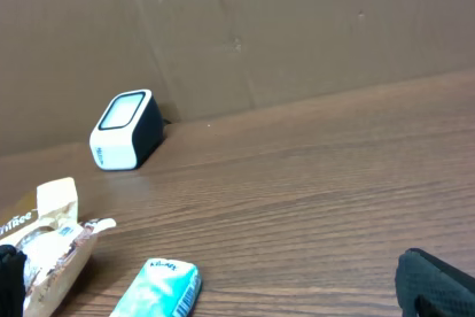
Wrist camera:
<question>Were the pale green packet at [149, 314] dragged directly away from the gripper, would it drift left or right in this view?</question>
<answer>left</answer>
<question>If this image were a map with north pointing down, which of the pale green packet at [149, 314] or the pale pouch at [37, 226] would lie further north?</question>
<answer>the pale green packet</answer>
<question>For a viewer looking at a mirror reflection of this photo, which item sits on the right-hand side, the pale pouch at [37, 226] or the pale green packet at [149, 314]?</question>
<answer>the pale pouch</answer>
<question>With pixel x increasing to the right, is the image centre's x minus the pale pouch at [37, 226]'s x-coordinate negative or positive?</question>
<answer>positive</answer>
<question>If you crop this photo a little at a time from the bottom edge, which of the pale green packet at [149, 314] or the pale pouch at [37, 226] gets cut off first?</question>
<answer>the pale green packet</answer>
